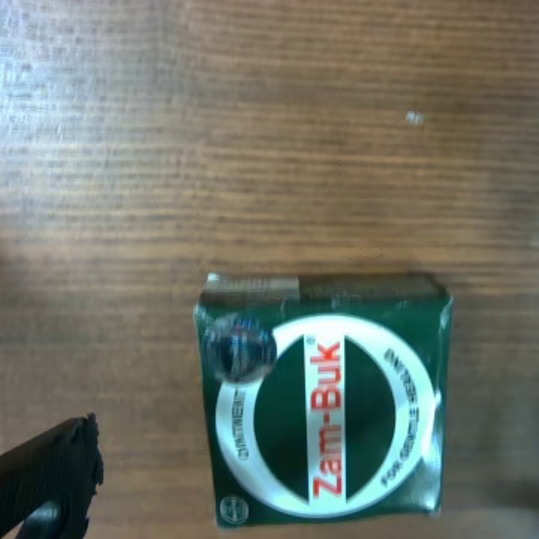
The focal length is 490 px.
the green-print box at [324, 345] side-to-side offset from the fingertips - Left by 2 millimeters.
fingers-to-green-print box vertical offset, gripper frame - Up by 4 millimeters.
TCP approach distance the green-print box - 28 millimeters.
